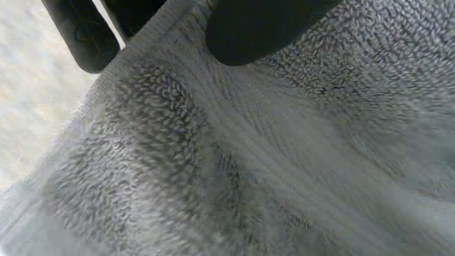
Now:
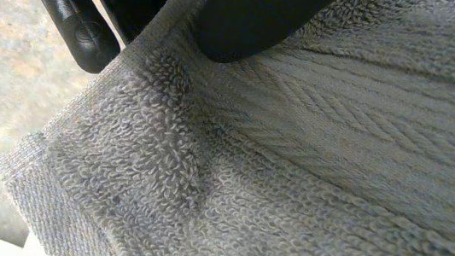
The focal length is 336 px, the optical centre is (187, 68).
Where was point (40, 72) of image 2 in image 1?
[10, 100]
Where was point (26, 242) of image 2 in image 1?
out of view
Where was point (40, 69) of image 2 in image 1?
[11, 98]
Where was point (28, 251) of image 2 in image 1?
out of view
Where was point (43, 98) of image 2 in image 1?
[11, 124]
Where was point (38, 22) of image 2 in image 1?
[14, 57]
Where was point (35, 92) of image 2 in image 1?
[3, 118]
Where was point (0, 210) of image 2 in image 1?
out of view
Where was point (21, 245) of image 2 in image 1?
out of view
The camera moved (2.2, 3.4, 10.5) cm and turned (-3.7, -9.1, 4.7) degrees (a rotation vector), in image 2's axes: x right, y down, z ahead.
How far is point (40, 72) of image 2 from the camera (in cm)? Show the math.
Same point in image 1: (10, 100)
Lens distortion: small
With the camera's turn undone = (10, 100) rotated by (3.7, 9.1, -4.7) degrees = (76, 88)
Shift in x = 76 - 40 = 36 px
Pixels from centre = 76 - 187 = -111 px
Depth = (focal length * move right - pixels from centre * move ahead) / shift = (336 * 2.2 - (-111) * 10.5) / 36 = (739.2 - (-1165.5)) / 36 = 1904.7 / 36 = 52.9 cm
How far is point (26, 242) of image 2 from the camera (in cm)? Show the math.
Same point in image 1: out of view, so can't triangulate
Depth: about 52.4 cm
